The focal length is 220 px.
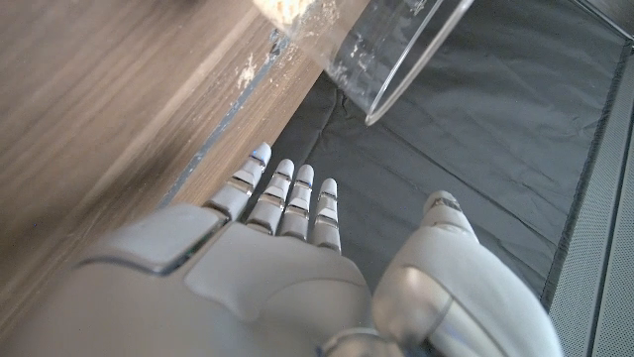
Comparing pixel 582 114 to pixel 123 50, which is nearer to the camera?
pixel 123 50

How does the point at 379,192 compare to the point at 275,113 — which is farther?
the point at 379,192

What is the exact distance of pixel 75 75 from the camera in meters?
0.098

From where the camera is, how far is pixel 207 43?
0.522 feet

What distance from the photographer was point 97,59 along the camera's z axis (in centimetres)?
10.2

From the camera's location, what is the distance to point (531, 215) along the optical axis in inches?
24.77

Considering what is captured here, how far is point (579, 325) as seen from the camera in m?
0.608

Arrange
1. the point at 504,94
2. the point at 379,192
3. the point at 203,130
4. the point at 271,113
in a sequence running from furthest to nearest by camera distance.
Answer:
the point at 504,94, the point at 379,192, the point at 271,113, the point at 203,130

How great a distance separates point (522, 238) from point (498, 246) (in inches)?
3.22

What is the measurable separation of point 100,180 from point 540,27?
114.1cm

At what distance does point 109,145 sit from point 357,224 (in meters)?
0.477

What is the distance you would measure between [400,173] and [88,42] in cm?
57.3

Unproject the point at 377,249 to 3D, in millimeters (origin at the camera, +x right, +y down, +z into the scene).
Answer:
(142, 144, 545)

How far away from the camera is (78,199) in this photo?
0.435ft

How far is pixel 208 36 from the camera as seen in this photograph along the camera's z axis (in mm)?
156

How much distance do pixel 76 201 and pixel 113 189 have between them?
0.022m

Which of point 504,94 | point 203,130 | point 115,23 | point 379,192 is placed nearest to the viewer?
point 115,23

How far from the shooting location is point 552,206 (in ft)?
2.116

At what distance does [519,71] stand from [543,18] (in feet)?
0.732

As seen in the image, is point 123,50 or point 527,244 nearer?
point 123,50

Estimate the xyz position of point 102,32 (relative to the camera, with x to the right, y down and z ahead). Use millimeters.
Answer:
(-98, -64, 98)

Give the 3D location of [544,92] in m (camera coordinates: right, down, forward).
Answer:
(0.700, -0.271, 0.689)

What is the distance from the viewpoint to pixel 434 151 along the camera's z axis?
602 millimetres
